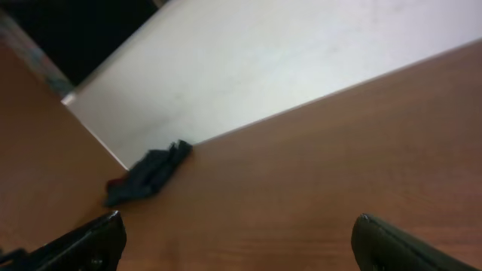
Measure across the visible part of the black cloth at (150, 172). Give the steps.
Real size ≈ 32.8 cm
Edge pixels: (108, 205), (188, 144)
Apparent size = √((188 - 108)² + (205 - 144)²) = 101 px
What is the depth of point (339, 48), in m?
0.539
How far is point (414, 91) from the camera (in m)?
0.427
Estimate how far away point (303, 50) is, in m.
0.565
